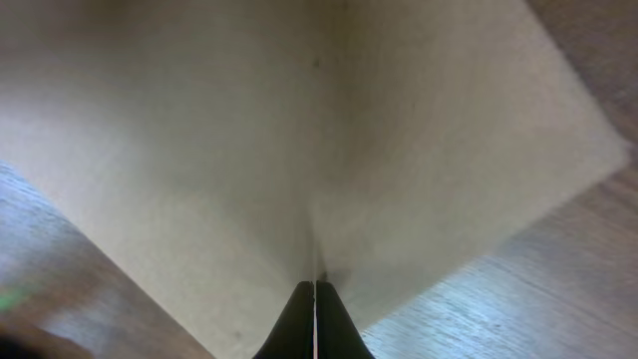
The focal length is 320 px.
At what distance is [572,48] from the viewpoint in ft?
0.54

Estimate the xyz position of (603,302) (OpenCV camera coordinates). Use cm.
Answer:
(18.0, 7.8, 20.1)

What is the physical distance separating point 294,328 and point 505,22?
0.17 metres

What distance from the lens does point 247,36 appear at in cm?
16.5

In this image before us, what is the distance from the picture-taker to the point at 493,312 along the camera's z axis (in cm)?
21.0

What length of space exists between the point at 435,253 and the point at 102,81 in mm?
216

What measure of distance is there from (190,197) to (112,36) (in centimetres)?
9.6

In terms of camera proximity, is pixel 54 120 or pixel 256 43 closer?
pixel 256 43

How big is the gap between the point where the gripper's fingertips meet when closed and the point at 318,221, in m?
0.10

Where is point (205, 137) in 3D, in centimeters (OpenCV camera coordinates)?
(-6.2, -2.3, 18.3)

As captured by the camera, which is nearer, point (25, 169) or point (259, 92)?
point (259, 92)

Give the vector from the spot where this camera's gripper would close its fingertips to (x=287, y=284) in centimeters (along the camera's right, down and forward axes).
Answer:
(-1.8, 3.2, 11.0)

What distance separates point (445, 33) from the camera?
16.0cm

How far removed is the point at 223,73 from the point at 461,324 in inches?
8.51

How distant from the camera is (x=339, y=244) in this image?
0.20m

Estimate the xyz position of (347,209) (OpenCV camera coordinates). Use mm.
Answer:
(18, 18, 190)

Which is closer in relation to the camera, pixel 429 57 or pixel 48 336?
pixel 429 57

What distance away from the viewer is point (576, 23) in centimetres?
16.2

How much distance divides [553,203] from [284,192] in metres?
0.16

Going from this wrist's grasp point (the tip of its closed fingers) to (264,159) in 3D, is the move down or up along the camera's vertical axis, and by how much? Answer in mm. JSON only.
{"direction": "up", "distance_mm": 46}

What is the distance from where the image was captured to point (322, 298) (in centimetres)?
8.0

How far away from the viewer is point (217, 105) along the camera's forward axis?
177 mm

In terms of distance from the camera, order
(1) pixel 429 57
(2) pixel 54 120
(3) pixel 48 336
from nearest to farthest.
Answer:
(1) pixel 429 57
(2) pixel 54 120
(3) pixel 48 336

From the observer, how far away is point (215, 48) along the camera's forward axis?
16.8 cm

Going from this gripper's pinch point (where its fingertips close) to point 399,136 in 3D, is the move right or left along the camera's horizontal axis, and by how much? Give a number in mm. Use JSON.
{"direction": "right", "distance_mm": 45}

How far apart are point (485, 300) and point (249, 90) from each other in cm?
19.6

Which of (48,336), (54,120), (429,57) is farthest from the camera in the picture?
(48,336)
